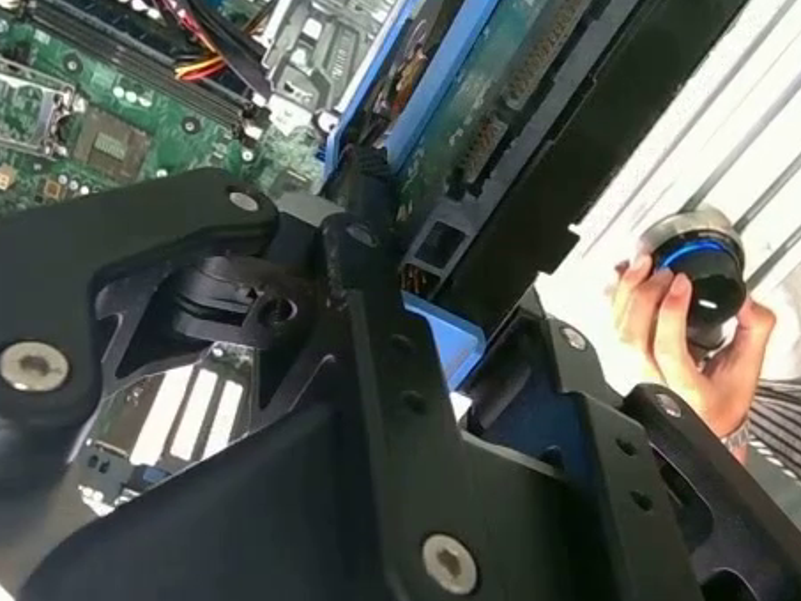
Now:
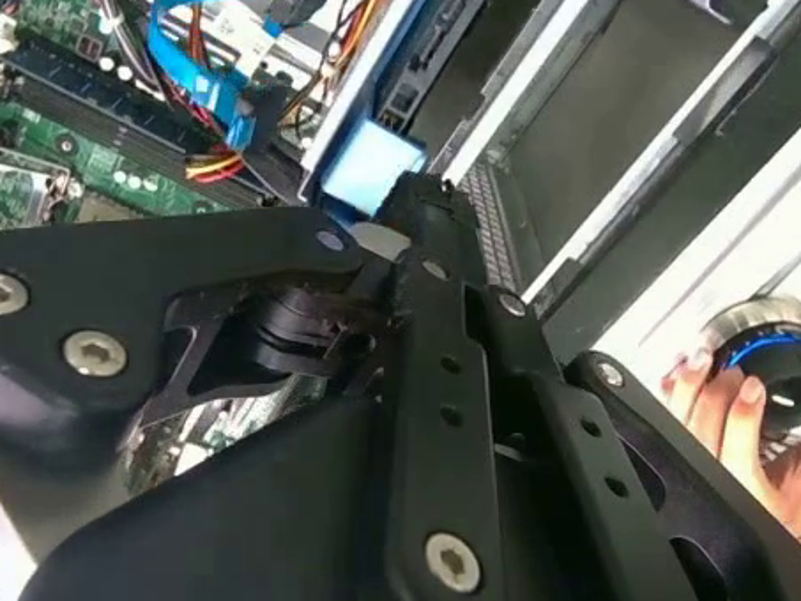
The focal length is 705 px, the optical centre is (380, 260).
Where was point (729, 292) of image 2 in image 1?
[659, 207]
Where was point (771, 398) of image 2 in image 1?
[697, 297]
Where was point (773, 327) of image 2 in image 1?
[699, 234]
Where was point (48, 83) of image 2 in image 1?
[57, 2]
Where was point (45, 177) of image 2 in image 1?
[53, 93]
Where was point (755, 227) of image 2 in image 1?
[680, 144]
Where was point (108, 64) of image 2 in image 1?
out of view
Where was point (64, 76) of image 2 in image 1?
out of view
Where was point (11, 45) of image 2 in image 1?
out of view
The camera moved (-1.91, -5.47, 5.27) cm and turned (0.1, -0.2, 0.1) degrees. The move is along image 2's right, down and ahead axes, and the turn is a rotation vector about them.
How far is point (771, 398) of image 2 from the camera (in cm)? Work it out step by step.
Match in image 1: (697, 297)
Lens distortion: small
Corrected for the turn = (697, 297) rotated by (-0.1, 0.2, -0.1) degrees = (700, 298)
Shift in y = 298 − 398 = -100 px
Pixels from centre = 298 − 260 = 38 px
Depth = (focal length × move down − pixels from centre × move ahead) ÷ shift = (705 × (-5.47) − 38 × 5.27) ÷ (-100) = (-3856.35 − 200.26) ÷ (-100) = -4056.61 ÷ (-100) = 40.6 cm
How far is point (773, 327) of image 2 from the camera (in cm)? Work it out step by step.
Match in image 1: (699, 234)
Lens distortion: small
Corrected for the turn = (699, 234) rotated by (-0.1, 0.2, -0.1) degrees = (702, 235)
Shift in y = 235 − 327 = -92 px
Pixels from centre = 235 − 260 = -25 px
Depth = (focal length × move down − pixels from centre × move ahead) ÷ shift = (705 × (-5.47) − (-25) × 5.27) ÷ (-92) = (-3856.35 − (-131.75)) ÷ (-92) = -3724.6 ÷ (-92) = 40.5 cm
